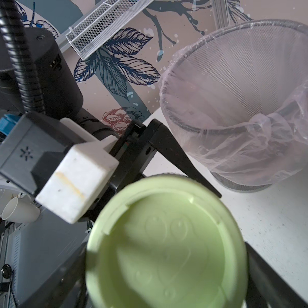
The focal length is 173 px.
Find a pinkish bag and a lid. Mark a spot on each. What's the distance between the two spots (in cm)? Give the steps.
Pinkish bag: at (247, 101), depth ~ 42.9 cm
Lid: at (167, 250), depth ~ 9.5 cm
Offset across the image ~ 26.5 cm
Depth offset = 42.9 - 9.5 = 33.4 cm
Total distance = sqrt(offset across the image**2 + depth offset**2) = sqrt(26.5**2 + 33.4**2) = 42.6 cm
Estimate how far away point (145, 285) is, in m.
0.093
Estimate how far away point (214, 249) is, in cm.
9.1
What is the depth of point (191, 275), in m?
0.092
